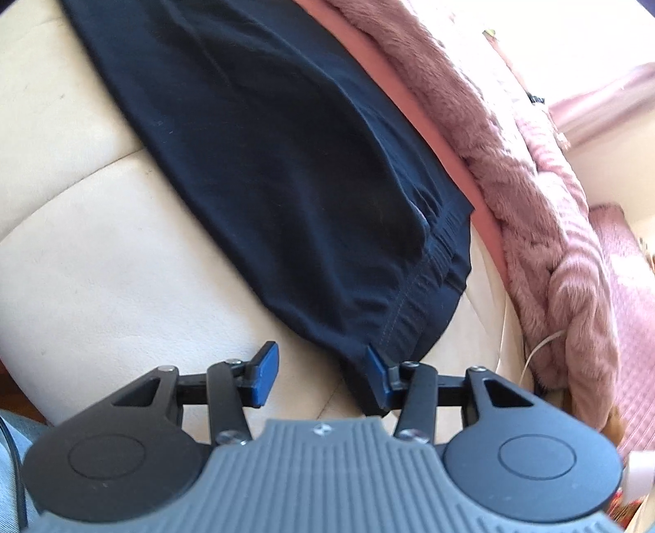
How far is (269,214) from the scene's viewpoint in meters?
0.194

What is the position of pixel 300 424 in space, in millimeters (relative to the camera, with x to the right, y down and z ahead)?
(-6, 33, 59)

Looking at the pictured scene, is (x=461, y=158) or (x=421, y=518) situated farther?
(x=461, y=158)

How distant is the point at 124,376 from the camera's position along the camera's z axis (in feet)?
0.380

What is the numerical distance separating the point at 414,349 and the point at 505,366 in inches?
8.79

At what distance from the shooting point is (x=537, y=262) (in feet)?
1.424

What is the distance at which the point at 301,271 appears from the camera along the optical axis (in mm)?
194

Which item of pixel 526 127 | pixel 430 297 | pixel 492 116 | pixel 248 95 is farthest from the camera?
pixel 526 127

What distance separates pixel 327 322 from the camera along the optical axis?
0.194 meters

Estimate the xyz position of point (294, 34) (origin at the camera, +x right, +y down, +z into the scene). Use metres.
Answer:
(-0.040, -0.288, 0.301)

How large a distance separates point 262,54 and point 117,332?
0.247 m

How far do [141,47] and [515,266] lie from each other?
0.581m

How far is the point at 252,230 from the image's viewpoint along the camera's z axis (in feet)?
0.604

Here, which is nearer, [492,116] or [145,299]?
[145,299]

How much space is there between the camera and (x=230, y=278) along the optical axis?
17.0 centimetres

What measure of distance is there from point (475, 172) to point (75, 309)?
0.545 m

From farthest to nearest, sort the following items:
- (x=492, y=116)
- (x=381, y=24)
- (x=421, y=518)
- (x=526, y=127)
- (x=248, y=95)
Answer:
(x=526, y=127), (x=492, y=116), (x=381, y=24), (x=248, y=95), (x=421, y=518)

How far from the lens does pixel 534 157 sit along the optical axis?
109.7 cm

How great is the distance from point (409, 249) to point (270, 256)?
0.431ft

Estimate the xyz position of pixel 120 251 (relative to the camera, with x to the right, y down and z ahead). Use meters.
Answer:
(-0.106, -0.008, 0.132)

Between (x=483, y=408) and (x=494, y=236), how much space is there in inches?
18.56

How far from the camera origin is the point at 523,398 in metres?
0.066

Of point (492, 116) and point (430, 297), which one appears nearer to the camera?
point (430, 297)
